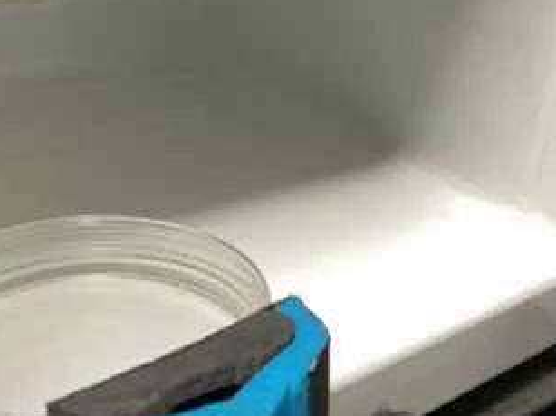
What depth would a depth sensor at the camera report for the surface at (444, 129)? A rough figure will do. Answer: approx. 29 cm
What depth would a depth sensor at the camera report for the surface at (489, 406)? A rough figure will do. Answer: approx. 24 cm
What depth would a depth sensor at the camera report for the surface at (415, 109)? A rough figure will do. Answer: approx. 30 cm
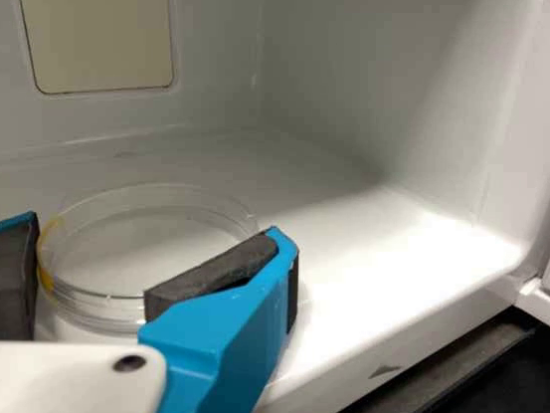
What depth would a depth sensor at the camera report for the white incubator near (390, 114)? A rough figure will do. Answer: approx. 25 cm
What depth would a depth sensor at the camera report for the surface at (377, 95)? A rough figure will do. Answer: approx. 25 cm
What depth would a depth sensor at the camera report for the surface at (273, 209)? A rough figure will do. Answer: approx. 22 cm
